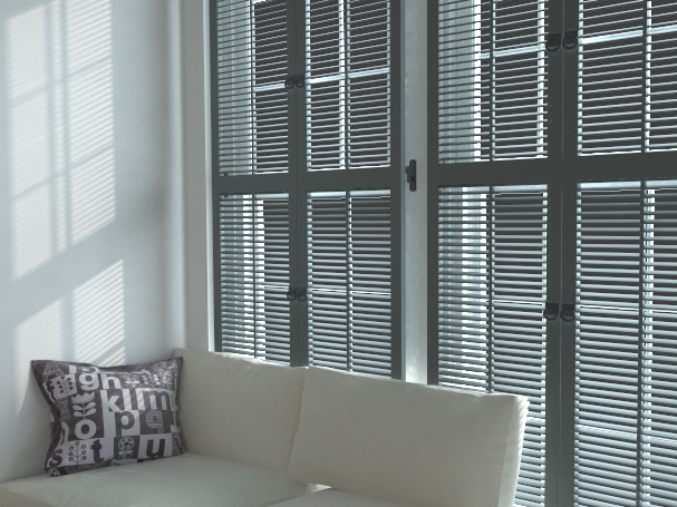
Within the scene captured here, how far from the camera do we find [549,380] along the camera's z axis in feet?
8.26

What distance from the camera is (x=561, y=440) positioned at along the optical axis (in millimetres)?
2497

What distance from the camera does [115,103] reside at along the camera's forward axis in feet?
11.0

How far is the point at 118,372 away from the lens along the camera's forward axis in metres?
3.26

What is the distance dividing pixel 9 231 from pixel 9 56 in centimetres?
54

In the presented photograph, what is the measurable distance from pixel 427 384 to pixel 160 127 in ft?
4.56

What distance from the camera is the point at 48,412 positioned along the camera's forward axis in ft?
10.5

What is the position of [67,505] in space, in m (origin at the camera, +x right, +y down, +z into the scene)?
(-0.77, 0.72, 2.78)

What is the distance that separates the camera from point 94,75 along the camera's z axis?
3302 mm

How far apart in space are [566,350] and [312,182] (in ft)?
3.31

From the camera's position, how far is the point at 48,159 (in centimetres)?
318

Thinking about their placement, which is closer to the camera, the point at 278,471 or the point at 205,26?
the point at 278,471

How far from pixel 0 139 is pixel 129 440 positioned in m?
1.03

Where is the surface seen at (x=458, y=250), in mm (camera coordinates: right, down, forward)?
(331, -9, 2726)

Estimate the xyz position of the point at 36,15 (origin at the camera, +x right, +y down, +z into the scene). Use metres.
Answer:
(-0.96, -0.75, 3.15)

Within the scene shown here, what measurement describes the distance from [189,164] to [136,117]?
0.26 m

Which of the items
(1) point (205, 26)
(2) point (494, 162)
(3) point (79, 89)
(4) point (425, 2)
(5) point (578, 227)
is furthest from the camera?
(1) point (205, 26)

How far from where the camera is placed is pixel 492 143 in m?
2.62

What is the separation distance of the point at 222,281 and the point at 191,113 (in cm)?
62

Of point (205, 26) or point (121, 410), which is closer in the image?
point (121, 410)

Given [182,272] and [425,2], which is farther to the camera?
[182,272]

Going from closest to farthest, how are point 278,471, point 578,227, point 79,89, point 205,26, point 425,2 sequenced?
point 578,227 < point 425,2 < point 278,471 < point 79,89 < point 205,26

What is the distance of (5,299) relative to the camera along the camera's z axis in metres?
3.08
